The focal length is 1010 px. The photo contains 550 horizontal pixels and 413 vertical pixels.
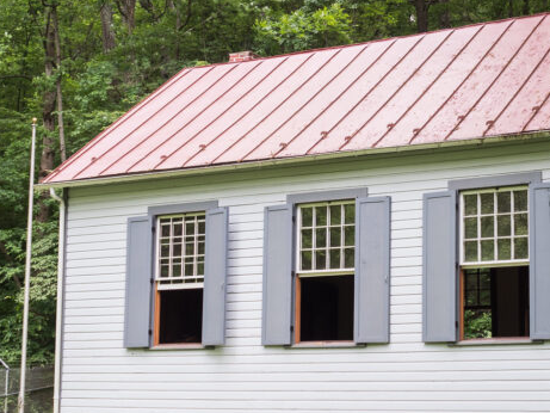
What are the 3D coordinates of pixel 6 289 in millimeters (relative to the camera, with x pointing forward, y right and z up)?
(26697, -6856, -2098)

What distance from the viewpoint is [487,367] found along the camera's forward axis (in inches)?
443

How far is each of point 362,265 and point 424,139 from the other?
1.72m

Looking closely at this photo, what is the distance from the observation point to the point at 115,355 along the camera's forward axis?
47.0ft

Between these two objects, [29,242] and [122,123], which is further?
[122,123]

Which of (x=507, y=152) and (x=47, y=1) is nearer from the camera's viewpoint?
(x=507, y=152)

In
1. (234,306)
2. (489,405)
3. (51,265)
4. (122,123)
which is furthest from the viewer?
(51,265)

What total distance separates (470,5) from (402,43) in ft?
41.1

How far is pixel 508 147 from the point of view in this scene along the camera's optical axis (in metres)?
11.4

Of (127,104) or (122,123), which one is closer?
(122,123)

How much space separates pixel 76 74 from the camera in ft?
89.2

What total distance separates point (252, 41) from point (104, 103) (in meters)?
4.47

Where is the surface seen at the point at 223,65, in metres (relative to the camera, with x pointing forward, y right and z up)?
(17.26, -0.87, 2.42)

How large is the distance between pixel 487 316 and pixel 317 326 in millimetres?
5198

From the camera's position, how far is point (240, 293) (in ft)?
43.7

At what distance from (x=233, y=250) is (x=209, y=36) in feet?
47.3

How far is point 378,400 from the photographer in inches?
473

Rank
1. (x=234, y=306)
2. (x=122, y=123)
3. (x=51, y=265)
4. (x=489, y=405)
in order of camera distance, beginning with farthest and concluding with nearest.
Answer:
(x=51, y=265) > (x=122, y=123) > (x=234, y=306) > (x=489, y=405)

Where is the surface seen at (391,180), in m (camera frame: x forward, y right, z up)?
(12.29, 1.43, 0.31)

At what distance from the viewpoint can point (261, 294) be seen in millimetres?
13075

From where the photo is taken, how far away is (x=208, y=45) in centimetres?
2666

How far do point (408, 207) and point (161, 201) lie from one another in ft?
12.7

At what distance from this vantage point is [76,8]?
27.6m
